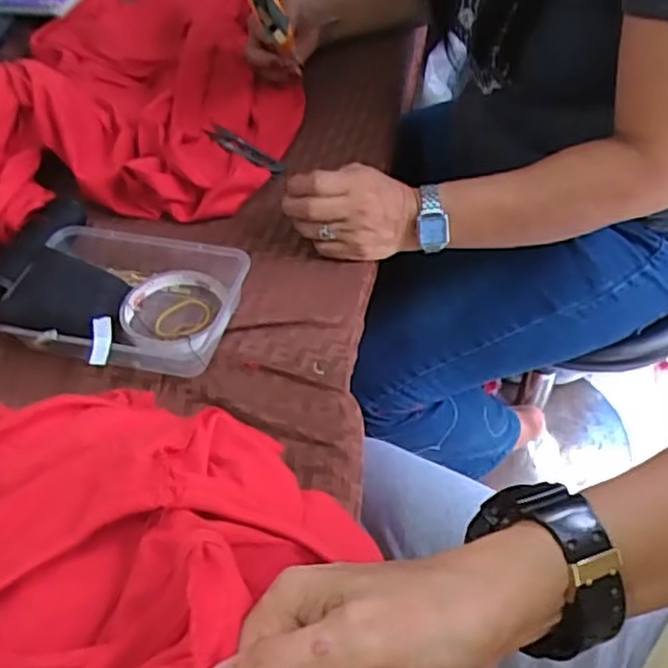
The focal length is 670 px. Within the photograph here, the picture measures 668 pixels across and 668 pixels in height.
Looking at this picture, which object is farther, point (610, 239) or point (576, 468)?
point (576, 468)

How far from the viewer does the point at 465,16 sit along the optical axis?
67.3cm

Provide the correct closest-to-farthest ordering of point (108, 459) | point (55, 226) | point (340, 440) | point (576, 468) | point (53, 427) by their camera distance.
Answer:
point (108, 459) < point (53, 427) < point (340, 440) < point (55, 226) < point (576, 468)

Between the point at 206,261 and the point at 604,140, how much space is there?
13.67 inches

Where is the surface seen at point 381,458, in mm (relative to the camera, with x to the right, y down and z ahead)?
(44, 114, 615)

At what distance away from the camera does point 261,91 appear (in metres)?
0.74

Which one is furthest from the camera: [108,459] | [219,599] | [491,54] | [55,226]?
[491,54]

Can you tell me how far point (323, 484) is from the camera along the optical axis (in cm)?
44.7

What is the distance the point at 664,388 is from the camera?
4.232 ft

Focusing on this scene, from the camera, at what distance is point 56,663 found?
0.965 ft

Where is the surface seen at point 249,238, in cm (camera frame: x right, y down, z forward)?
(-7.5, -8.6, 59.8)

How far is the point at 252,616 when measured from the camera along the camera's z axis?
261mm

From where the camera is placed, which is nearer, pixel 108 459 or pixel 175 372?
pixel 108 459

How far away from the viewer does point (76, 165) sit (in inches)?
24.14

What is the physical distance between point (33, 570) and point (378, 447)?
36.0 cm

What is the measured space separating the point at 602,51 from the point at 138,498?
532mm

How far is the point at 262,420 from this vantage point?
0.47m

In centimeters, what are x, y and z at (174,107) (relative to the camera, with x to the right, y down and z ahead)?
(-16.5, -23.4, 69.2)

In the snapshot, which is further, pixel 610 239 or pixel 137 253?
pixel 610 239

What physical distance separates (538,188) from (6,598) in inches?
19.06

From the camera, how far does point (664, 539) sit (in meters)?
0.28

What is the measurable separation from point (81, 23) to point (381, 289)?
1.714 feet

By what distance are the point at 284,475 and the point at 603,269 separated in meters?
0.43
